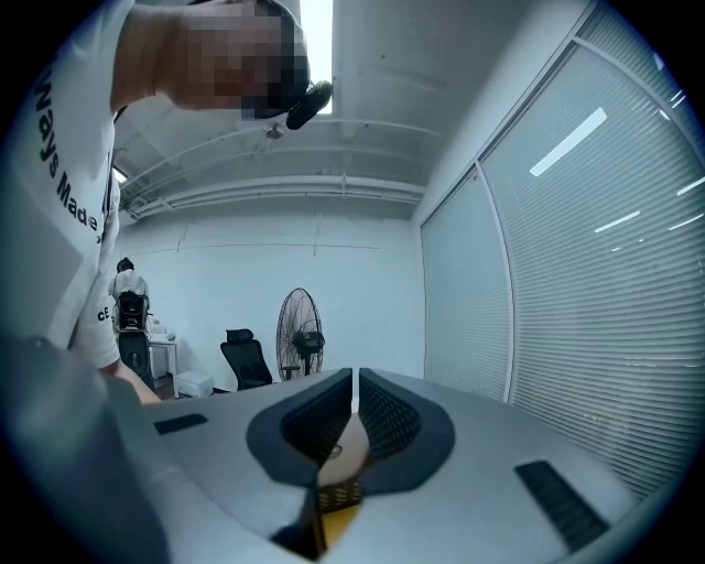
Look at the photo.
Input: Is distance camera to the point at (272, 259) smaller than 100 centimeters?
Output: No
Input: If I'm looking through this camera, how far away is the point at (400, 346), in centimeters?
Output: 197.0 centimeters
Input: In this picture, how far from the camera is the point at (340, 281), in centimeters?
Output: 216.5 centimeters
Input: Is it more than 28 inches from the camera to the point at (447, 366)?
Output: Yes
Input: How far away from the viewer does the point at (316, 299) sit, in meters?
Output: 2.094 meters
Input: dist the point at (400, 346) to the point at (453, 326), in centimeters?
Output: 80.3 centimeters
